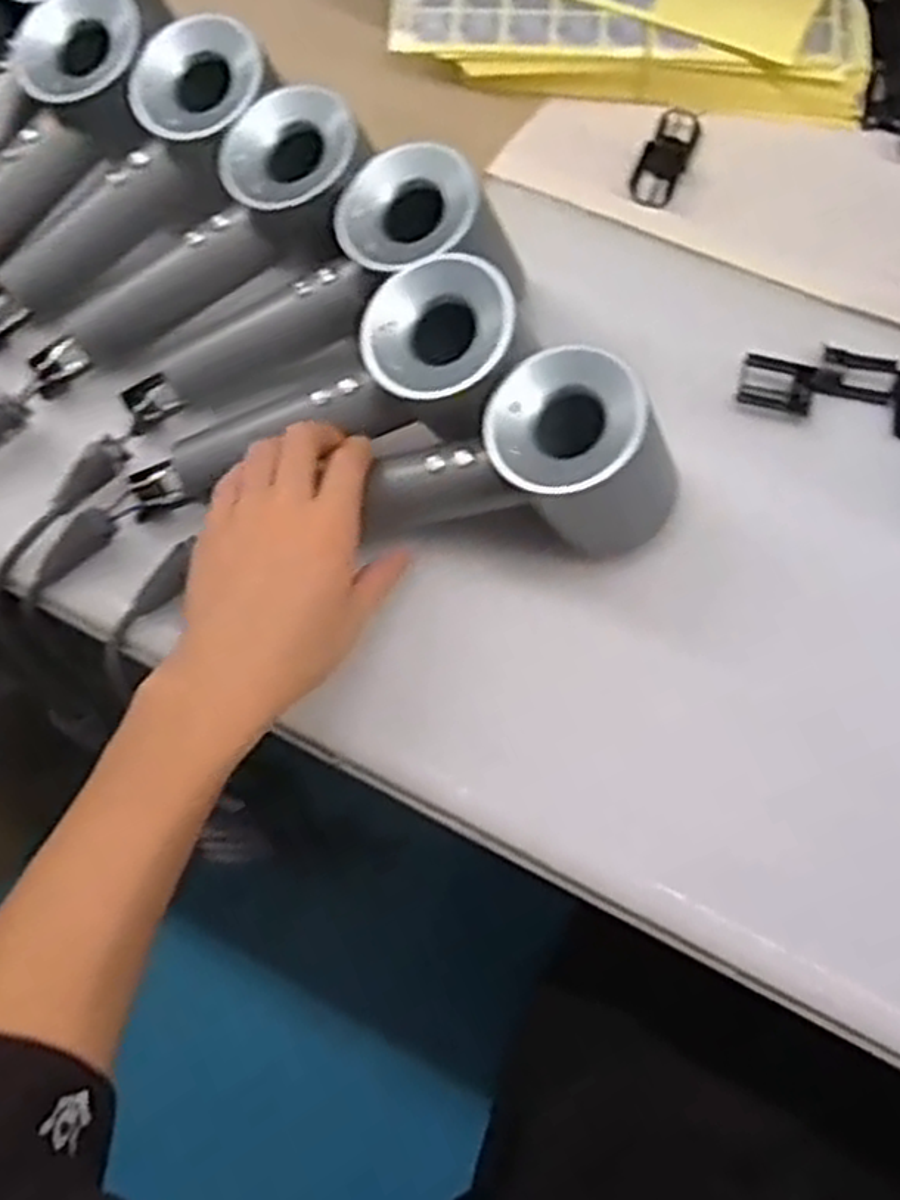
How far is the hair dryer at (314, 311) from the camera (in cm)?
57.4
